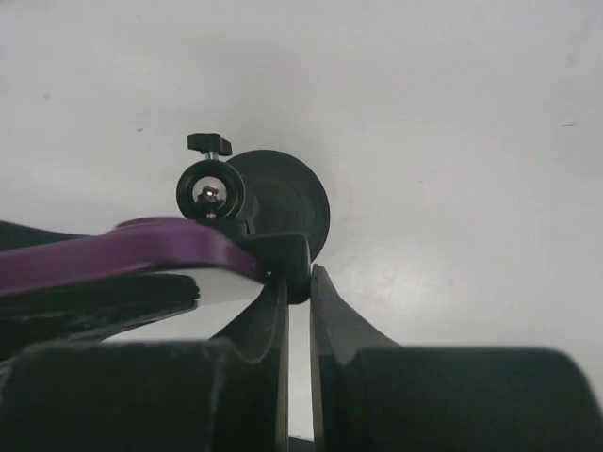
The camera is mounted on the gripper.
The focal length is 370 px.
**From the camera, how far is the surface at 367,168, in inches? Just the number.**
14.2

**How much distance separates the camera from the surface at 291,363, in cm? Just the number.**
34.4

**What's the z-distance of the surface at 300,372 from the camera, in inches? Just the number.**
13.5

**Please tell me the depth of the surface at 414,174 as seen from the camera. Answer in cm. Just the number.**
36.1

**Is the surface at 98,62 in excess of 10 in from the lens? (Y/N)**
Y

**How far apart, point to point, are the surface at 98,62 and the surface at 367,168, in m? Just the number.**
0.295

